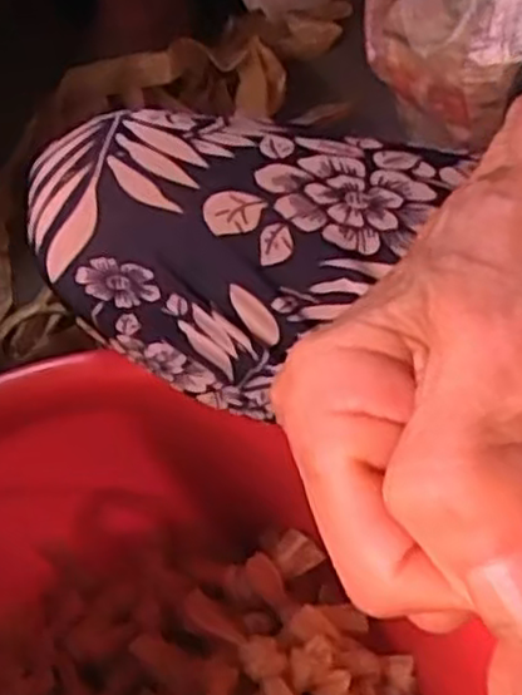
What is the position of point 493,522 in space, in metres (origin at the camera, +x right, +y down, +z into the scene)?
(0.037, 0.028, 0.147)

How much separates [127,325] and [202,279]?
41 millimetres

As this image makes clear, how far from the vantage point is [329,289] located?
321 mm

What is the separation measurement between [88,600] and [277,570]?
0.383 feet

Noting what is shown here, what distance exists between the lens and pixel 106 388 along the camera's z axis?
1.367 ft

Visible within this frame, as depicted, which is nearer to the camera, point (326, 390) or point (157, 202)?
point (326, 390)

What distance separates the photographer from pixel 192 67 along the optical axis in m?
0.814

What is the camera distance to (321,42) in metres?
0.924

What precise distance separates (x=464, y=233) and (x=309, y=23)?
78.0 centimetres

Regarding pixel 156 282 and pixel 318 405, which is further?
pixel 156 282

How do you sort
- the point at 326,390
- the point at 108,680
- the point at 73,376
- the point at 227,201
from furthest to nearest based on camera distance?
1. the point at 108,680
2. the point at 73,376
3. the point at 227,201
4. the point at 326,390

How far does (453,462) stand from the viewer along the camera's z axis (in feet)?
0.491

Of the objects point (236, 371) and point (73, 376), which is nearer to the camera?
point (236, 371)

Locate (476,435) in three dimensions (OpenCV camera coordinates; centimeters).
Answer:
(3.5, 1.5, 15.1)

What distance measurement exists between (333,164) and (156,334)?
0.303ft

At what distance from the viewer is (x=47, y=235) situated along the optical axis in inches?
13.28

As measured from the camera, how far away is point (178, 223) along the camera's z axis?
0.320 meters

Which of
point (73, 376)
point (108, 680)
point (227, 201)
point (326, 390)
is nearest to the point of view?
point (326, 390)

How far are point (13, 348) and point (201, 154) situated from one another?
1.466 feet

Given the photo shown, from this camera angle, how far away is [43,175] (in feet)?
1.147

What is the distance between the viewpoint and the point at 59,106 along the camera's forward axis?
2.567 ft

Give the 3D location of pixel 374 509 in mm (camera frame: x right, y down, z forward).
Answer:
(20, 29, 163)

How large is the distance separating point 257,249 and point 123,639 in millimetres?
267
